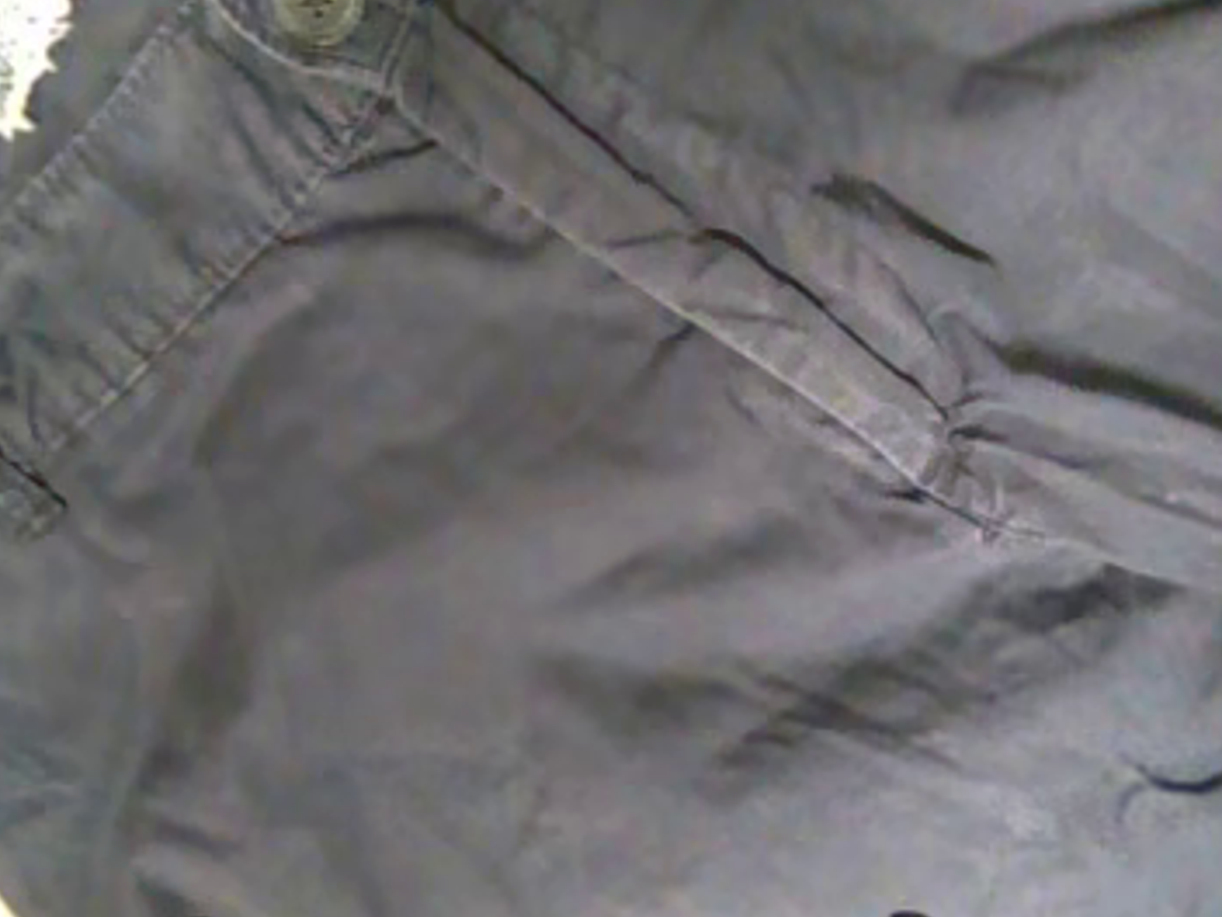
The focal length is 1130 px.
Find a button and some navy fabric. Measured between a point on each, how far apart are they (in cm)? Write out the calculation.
Button: at (303, 15), depth: about 22.4 cm
Navy fabric: at (696, 460), depth: about 25.3 cm
Difference across the image: about 11.9 cm
Depth difference = 25.3 - 22.4 = 2.9 cm
Total distance = sqrt(difference across the image^2 + depth difference^2) = sqrt(11.9^2 + 2.9^2) = 12.2 cm
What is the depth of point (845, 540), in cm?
26.0
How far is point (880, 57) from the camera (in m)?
0.234
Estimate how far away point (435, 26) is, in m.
0.226
